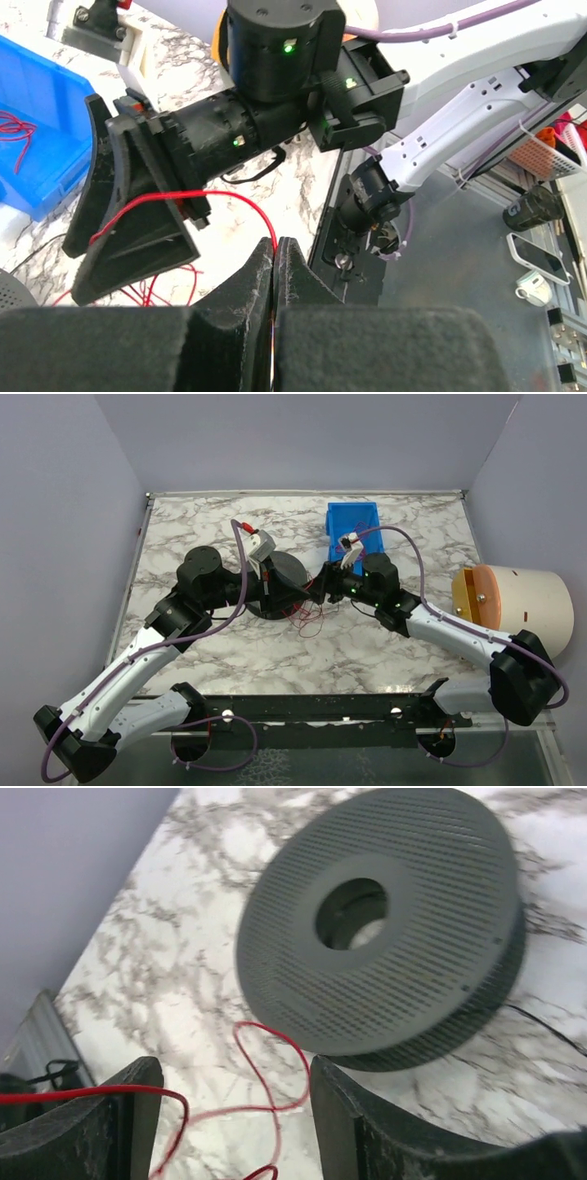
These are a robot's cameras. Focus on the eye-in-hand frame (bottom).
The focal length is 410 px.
In image terms, is the grey perforated spool at x=410, y=927 left of the end effector? (Y/N)
=> N
How far away along the pointing direction is the grey perforated spool at x=410, y=927 from the gripper fingertips? Answer in a sentence.
=> Along the gripper's pointing direction, the grey perforated spool at x=410, y=927 lies ahead of the fingertips by 12.0 cm.
